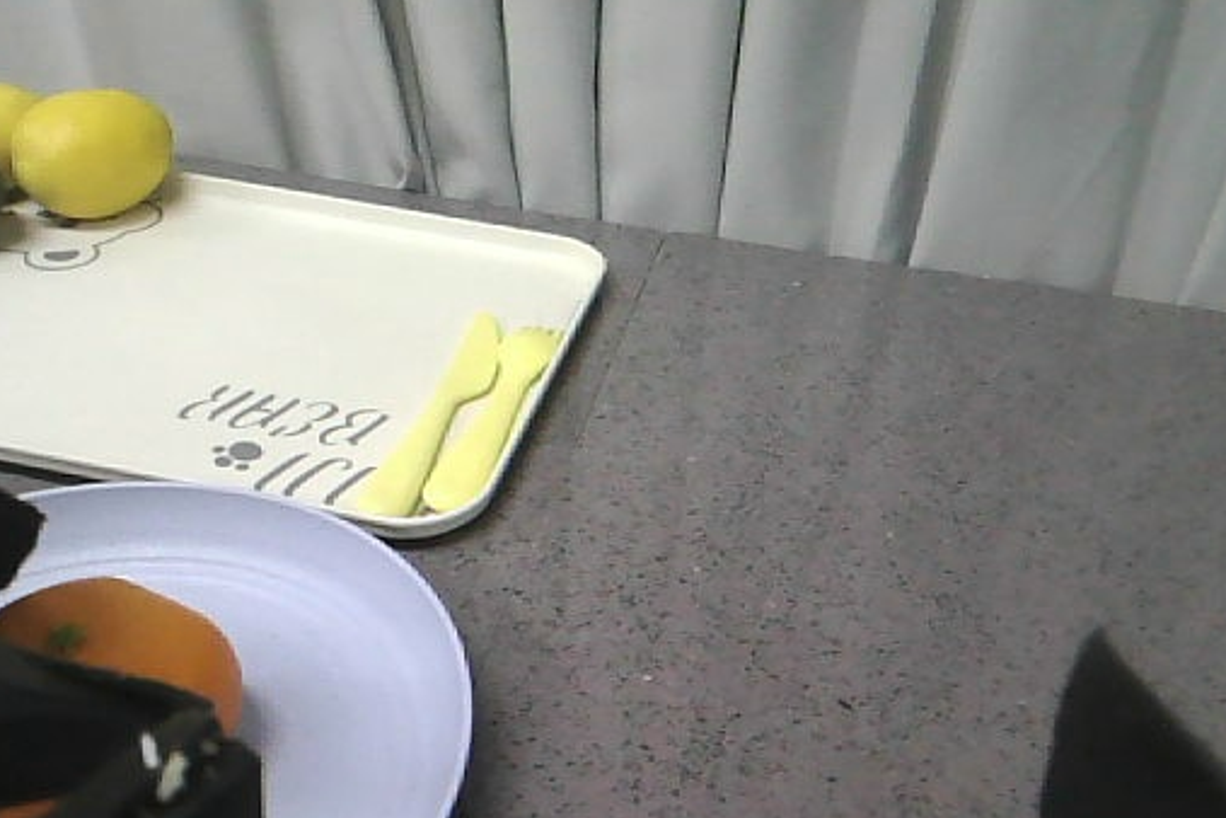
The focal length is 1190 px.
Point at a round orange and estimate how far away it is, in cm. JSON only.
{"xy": [105, 623], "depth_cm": 32.3}
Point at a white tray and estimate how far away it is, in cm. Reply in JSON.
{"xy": [228, 335], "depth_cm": 56.2}
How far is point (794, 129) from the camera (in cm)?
65.8
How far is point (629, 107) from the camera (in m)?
0.669
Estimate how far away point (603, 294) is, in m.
0.631
